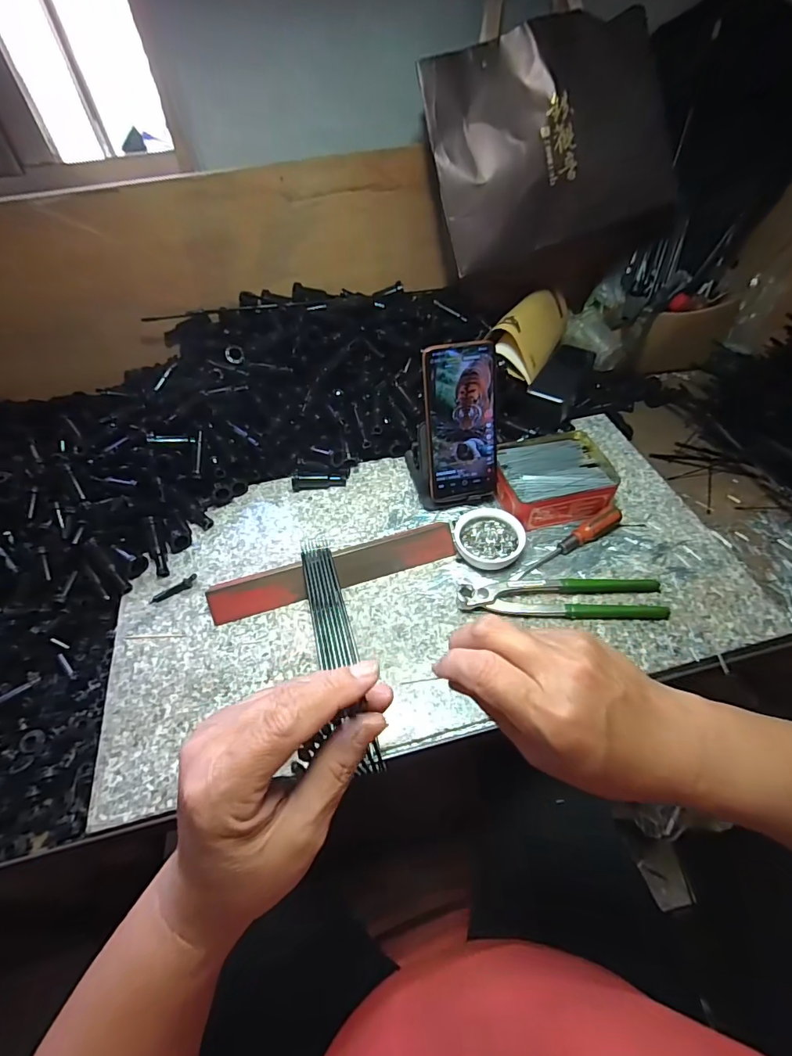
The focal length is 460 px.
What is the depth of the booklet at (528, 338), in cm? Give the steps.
Edge pixels: (564, 298), (508, 372)
Real size across the line of sight ≈ 13.3 cm
Size in the image = √((564 − 508)² + (372 − 298)²) = 93 px
Depth = focal length × real size ÷ size in the image = 460 × 13.3 ÷ 93 = 65.8 cm
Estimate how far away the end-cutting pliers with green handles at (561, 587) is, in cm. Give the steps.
Edge pixels: (457, 607), (669, 608)
Real size across the line of sight ≈ 20.9 cm
Size in the image = √((669 − 457)² + (608 − 607)²) = 212 px
Depth = focal length × real size ÷ size in the image = 460 × 20.9 ÷ 212 = 45.3 cm
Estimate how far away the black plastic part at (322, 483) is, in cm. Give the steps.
Edge pixels: (291, 484), (347, 478)
Real size across the line of sight ≈ 7.0 cm
Size in the image = √((347 − 291)² + (484 − 478)²) = 56 px
Depth = focal length × real size ÷ size in the image = 460 × 7.0 ÷ 56 = 57.5 cm
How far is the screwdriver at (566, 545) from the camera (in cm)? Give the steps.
Edge pixels: (516, 579), (621, 511)
Real size across the line of sight ≈ 13.3 cm
Size in the image = √((621 − 516)² + (579 − 511)²) = 125 px
Depth = focal length × real size ÷ size in the image = 460 × 13.3 ÷ 125 = 48.9 cm
